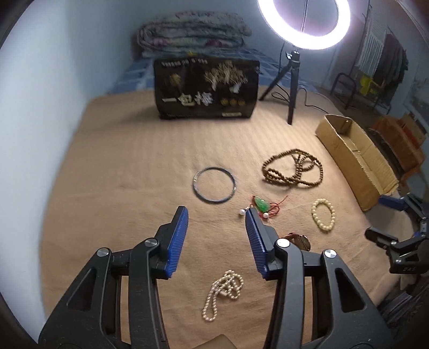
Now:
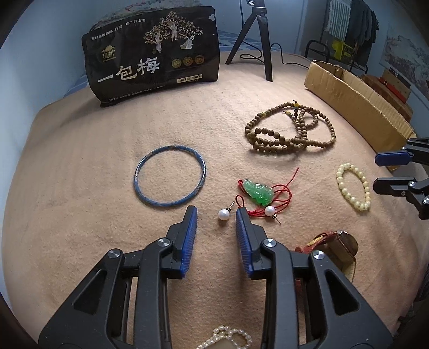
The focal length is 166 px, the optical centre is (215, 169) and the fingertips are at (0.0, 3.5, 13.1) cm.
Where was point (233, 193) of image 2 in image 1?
[249, 202]
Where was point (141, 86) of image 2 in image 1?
[195, 112]
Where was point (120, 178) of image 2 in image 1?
[183, 180]
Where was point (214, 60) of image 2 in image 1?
[251, 104]
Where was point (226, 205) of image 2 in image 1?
[244, 207]
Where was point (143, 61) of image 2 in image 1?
[200, 93]
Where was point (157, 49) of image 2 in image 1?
[212, 87]
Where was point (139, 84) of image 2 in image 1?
[194, 110]
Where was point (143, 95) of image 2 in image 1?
[195, 119]
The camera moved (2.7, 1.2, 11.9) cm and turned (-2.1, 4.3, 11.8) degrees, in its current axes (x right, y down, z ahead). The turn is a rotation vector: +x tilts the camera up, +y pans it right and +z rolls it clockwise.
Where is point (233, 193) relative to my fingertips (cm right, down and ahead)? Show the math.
Same point in image 1: (249, 202)
Lens distortion: small
Corrected for the turn = (249, 202) rotated by (2.1, -4.3, -11.8) degrees = (241, 189)
Parallax in x = 241 − 233 = 8 px, too small to triangulate
Depth ≈ 13.9 cm
Right of the camera = (x − centre x) × depth / focal length = (233 − 215) × 13.9 / 166 = 1.5 cm
Down from the camera = (y − centre y) × depth / focal length = (193 − 169) × 13.9 / 166 = 2.0 cm
From the fingertips = (right, down, depth) − fingertips = (1.5, 2.0, 13.9) − (0.0, 3.5, 13.1) = (1.5, -1.5, 0.8) cm
Between the fingers? maybe
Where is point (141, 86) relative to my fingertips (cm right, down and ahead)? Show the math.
Same point in image 1: (195, 112)
Lens distortion: too large to triangulate
Depth ≈ 23.7 cm
Right of the camera ≈ -12.5 cm
Down from the camera ≈ -14.1 cm
From the fingertips = (right, down, depth) − fingertips = (-12.5, -14.1, 23.7) − (0.0, 3.5, 13.1) = (-12.5, -17.6, 10.6) cm
Between the fingers? no
